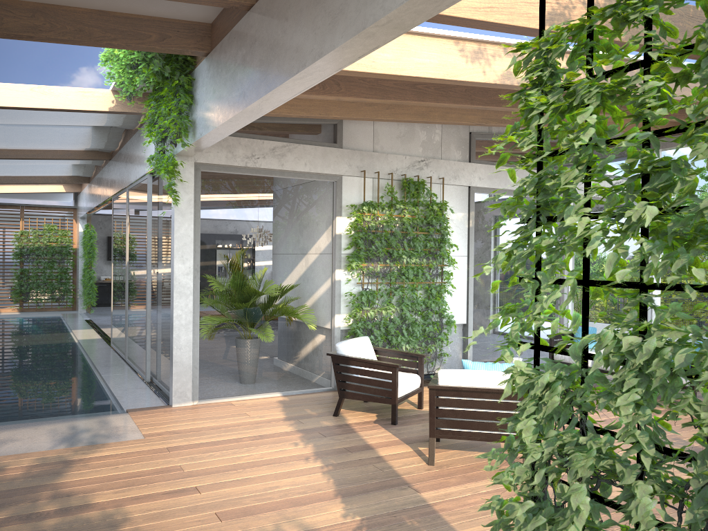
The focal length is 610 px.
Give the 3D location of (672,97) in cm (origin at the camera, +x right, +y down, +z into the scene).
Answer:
(82, -43, 157)

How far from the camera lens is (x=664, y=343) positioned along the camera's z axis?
5.44ft

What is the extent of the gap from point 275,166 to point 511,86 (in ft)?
9.11

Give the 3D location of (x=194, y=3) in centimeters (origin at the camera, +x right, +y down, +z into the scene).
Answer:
(-111, -183, 428)

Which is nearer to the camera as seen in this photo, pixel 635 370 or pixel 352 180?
pixel 635 370

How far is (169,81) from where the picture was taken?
619cm

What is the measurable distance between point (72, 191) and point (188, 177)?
12178 millimetres

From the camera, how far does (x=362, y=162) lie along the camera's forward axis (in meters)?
7.67

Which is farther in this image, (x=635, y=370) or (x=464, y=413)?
(x=464, y=413)

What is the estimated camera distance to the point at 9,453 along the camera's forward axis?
16.4 ft

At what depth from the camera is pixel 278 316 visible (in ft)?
23.7

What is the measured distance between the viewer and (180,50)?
530cm

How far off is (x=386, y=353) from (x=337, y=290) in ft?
3.68

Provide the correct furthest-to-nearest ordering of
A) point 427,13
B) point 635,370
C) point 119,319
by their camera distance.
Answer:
point 119,319 > point 427,13 > point 635,370

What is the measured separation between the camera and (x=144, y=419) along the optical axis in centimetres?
609

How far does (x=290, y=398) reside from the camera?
278 inches

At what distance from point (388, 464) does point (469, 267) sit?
13.8 ft

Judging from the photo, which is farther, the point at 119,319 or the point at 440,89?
the point at 119,319

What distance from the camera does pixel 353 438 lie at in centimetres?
554

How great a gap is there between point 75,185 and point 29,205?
5.91 ft

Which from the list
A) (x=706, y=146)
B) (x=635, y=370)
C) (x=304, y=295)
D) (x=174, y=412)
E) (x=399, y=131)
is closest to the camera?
(x=706, y=146)

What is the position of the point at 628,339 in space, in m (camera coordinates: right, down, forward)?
(0.76, 0.20, 1.69)

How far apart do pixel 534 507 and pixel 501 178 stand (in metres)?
7.19
